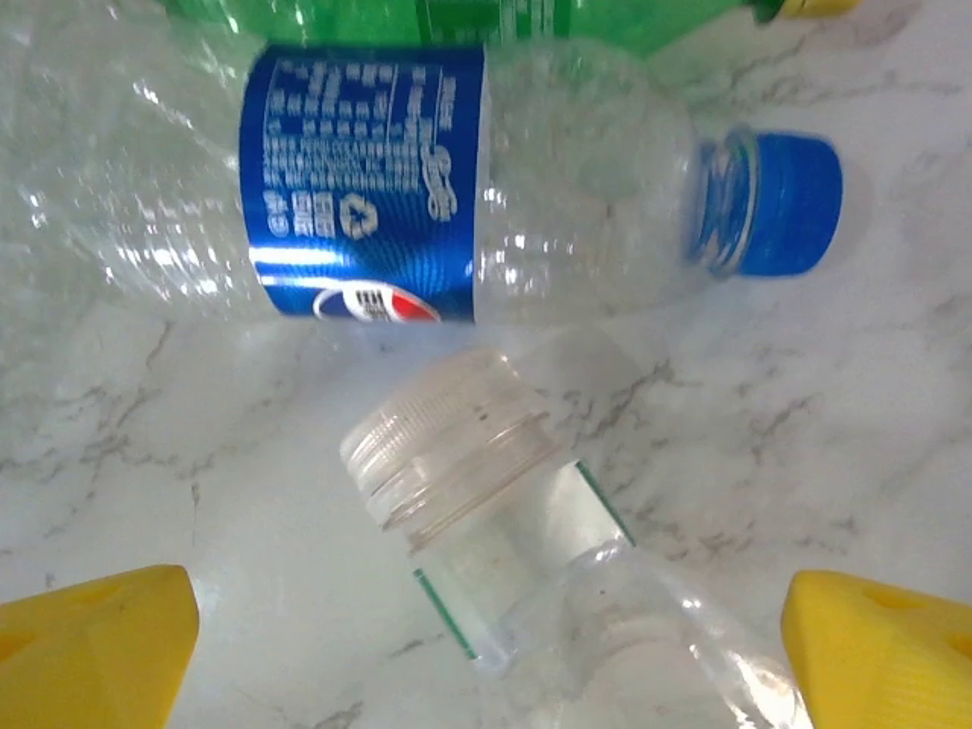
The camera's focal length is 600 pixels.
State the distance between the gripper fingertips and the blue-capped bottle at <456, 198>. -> My estimate: 6.7 centimetres.
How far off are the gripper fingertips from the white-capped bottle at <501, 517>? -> Around 2.4 centimetres, I'd say.
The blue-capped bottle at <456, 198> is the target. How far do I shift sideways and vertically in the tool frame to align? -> It's 0.6 centimetres left and 5.5 centimetres up in the gripper's frame.
